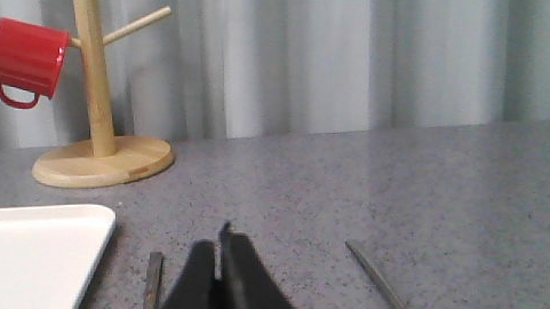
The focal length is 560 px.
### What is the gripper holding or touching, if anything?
Nothing that can be seen

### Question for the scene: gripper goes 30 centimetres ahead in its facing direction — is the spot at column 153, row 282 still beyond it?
no

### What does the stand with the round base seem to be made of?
Light-coloured wood

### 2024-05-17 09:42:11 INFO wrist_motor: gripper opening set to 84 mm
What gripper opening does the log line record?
The log line records a gripper opening of 84 mm.

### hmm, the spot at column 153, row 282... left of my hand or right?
left

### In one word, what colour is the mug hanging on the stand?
Red

